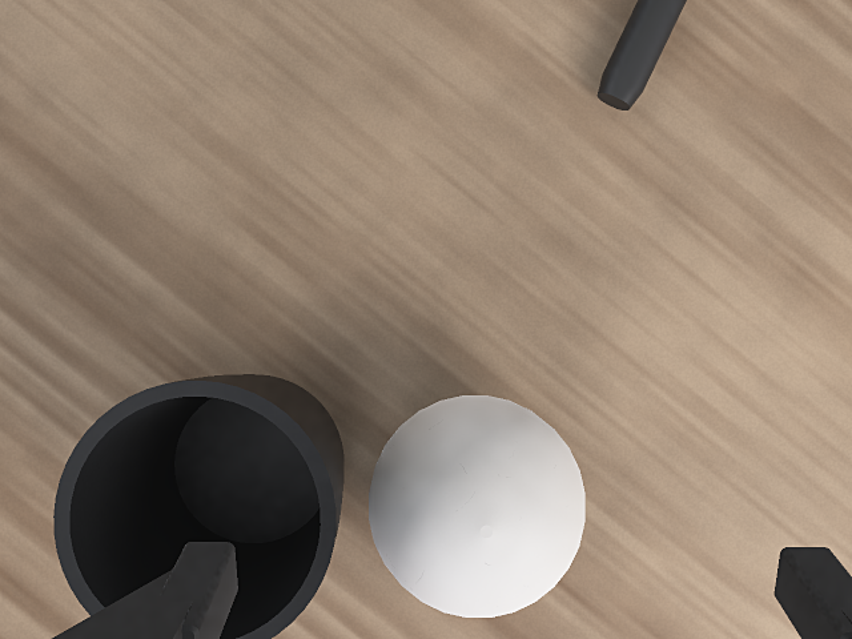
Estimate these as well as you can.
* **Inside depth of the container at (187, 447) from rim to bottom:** 6.6 centimeters
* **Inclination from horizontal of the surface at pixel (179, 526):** 86°
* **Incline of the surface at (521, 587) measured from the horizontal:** 38°
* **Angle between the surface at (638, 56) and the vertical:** 89°
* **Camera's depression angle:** 89°
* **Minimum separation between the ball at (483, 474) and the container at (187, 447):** 0.7 centimeters
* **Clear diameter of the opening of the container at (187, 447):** 5.3 centimeters
